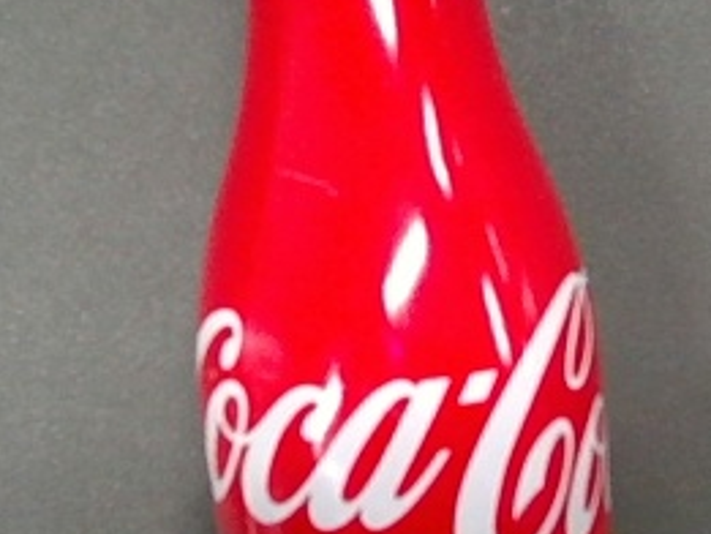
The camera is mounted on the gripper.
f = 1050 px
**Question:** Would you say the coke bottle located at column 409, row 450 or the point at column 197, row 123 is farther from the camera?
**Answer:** point at column 197, row 123

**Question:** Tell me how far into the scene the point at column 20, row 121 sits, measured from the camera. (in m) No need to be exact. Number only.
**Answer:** 0.16

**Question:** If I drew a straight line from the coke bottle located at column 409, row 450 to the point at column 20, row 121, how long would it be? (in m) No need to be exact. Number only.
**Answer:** 0.09

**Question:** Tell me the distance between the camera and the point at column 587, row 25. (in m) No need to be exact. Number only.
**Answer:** 0.16

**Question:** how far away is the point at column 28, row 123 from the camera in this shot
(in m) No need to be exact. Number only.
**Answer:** 0.16

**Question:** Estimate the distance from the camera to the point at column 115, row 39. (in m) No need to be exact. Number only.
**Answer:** 0.16

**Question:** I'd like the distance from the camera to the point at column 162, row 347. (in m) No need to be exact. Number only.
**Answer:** 0.17

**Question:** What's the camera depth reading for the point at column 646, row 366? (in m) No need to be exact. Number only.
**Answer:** 0.16

